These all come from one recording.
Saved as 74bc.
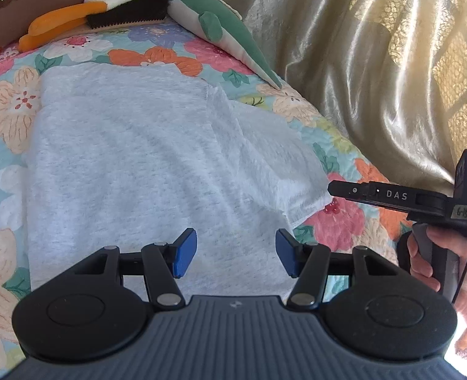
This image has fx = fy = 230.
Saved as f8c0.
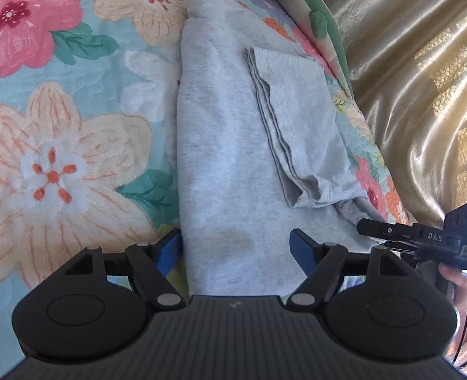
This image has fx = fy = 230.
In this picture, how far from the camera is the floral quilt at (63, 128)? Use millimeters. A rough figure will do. 117 millimetres
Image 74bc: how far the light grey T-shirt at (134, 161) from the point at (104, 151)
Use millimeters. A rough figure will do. 35 millimetres
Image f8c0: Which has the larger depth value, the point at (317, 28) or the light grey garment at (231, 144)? the point at (317, 28)
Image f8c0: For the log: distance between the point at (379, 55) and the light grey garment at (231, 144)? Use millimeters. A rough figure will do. 771 millimetres
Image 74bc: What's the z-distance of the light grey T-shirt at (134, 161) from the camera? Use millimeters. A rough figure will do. 212 millimetres
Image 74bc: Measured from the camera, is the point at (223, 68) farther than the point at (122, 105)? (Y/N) Y
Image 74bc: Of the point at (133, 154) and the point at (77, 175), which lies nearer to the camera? the point at (77, 175)
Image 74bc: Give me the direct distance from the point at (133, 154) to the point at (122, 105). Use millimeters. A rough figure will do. 70 millimetres
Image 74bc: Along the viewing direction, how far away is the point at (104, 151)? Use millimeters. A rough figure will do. 204 millimetres
